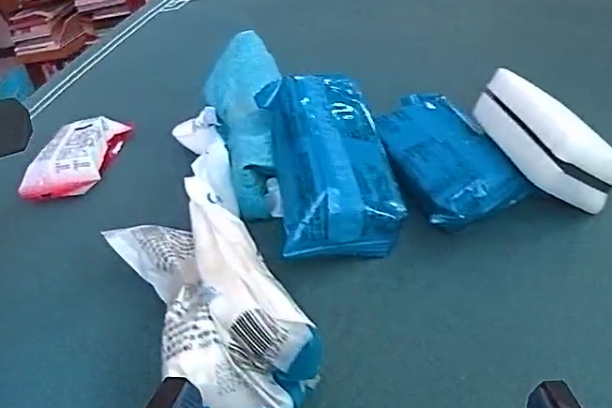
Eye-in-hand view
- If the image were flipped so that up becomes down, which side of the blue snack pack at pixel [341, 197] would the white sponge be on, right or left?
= right
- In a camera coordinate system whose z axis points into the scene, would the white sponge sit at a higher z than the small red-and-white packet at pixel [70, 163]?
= no
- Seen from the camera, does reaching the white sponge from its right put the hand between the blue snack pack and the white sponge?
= no
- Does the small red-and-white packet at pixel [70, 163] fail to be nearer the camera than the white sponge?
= yes
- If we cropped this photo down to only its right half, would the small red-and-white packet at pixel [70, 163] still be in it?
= no
